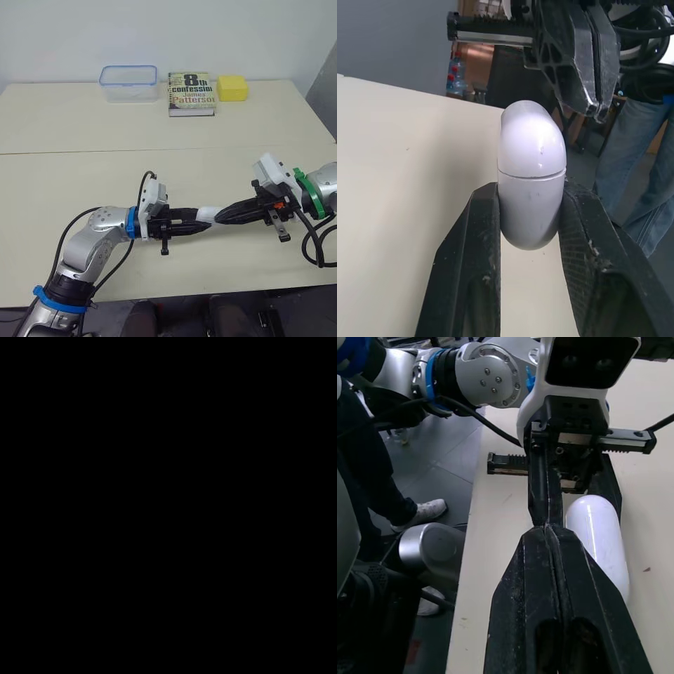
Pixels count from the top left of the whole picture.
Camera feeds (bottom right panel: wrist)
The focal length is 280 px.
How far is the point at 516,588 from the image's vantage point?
0.07m

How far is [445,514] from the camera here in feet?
4.01

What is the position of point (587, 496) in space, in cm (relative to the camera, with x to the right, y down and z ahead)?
(4.2, -0.4, 13.7)

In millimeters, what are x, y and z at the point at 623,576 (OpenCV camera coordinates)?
(46, 28, 104)

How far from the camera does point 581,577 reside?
0.211 ft

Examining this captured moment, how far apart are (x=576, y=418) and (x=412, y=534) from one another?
34.8 centimetres

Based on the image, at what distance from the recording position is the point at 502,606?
0.06 m

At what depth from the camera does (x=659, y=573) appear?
223mm

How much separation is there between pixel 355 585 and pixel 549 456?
31.6cm

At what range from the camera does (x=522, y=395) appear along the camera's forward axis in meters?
0.26

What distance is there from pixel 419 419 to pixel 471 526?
0.445 ft

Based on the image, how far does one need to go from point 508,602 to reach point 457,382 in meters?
0.25

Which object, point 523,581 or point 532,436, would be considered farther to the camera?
point 532,436

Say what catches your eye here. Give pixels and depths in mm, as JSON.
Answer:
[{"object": "case", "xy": [601, 540], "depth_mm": 115}]

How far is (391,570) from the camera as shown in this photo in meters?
0.41

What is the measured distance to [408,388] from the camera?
287 millimetres

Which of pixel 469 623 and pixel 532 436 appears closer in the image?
pixel 532 436

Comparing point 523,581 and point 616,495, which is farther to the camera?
point 616,495
